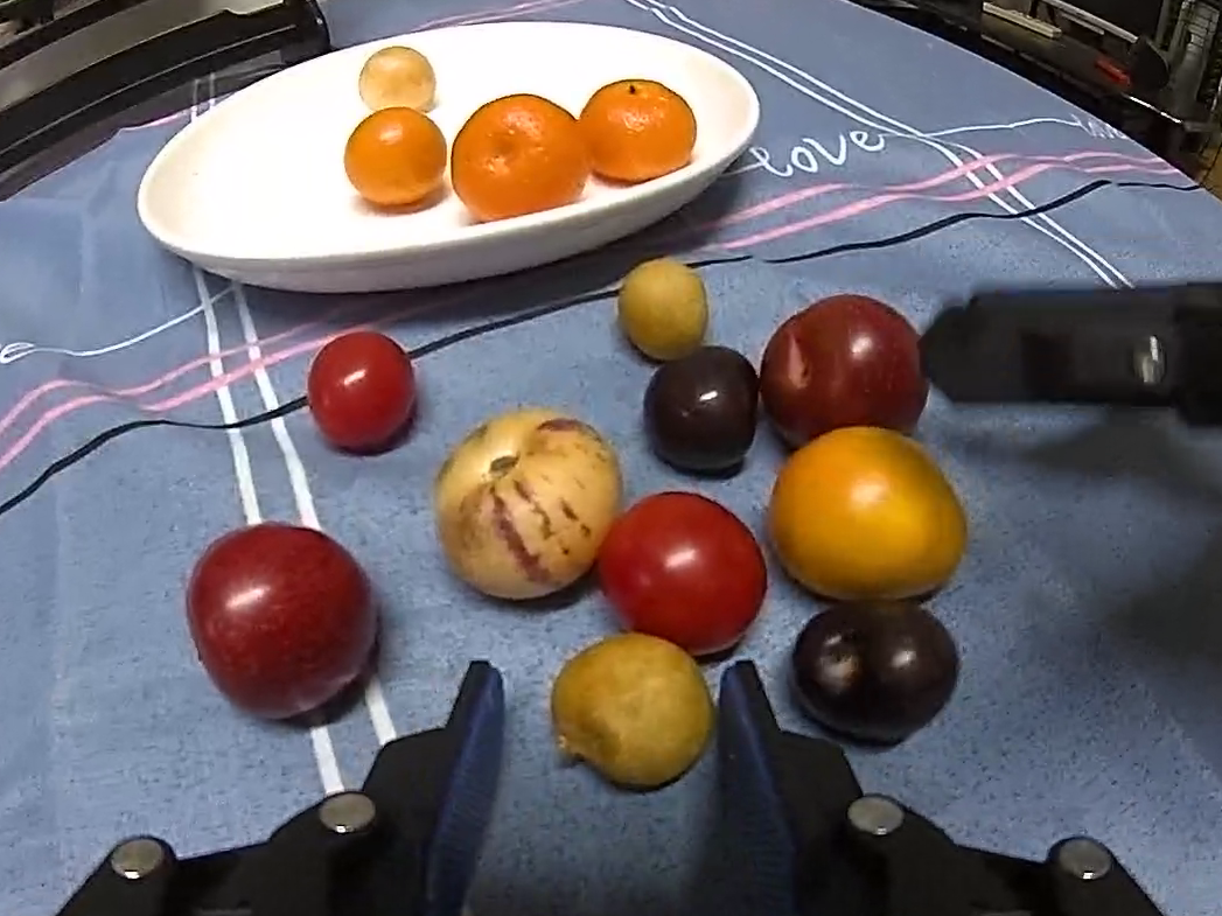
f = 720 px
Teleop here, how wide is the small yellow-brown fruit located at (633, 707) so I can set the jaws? 2.9 cm
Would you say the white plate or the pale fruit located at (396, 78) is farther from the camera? The pale fruit
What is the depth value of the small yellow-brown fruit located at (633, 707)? 11.4 cm
